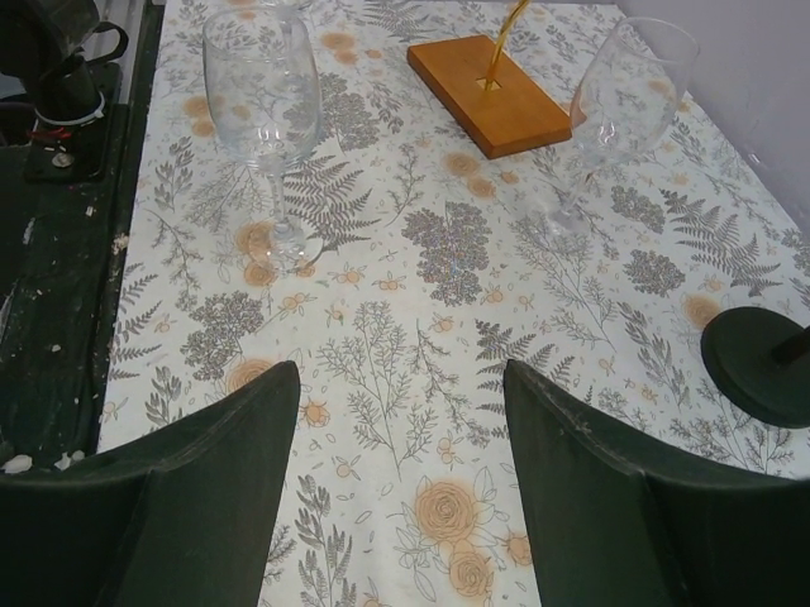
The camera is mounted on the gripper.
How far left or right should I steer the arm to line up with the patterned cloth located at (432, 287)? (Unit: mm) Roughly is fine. 25mm right, roughly.
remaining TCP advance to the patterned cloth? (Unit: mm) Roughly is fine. 225mm from the fingertips.
